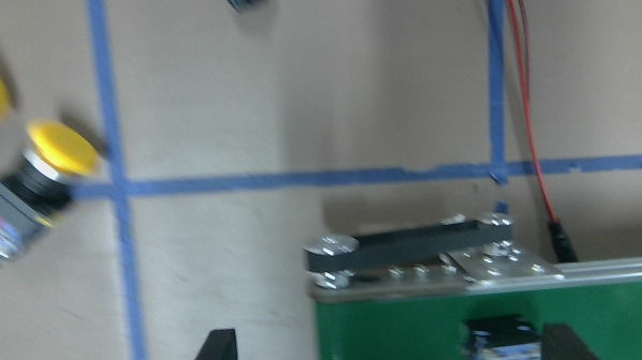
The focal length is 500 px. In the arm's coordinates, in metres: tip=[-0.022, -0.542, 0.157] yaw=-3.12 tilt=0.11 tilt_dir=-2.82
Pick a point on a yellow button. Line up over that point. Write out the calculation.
Yellow button: pixel (60, 146)
Where the gripper would land: (354, 258)
Offset right in the picture ~ -0.156 m
Offset up in the picture ~ 0.059 m
Picture right, in the arm's axes = (cos(yaw), sin(yaw)) = (cos(-3.12), sin(-3.12)) = (-1.000, -0.022)
Picture up, in the arm's axes = (-sin(yaw), cos(yaw)) = (0.022, -1.000)
Move = offset right * picture right + offset up * picture up = -0.156 * (-1.000, -0.022) + 0.059 * (0.022, -1.000) = (0.157, -0.056) m
Goal = tip + move = (-0.022, -0.542) + (0.157, -0.056) = (0.135, -0.598) m
Distance to move = sqrt(0.157**2 + (-0.056)**2) = 0.167 m
Lined up before the move (within 0.02 m)? 0.167 >= 0.02, so no
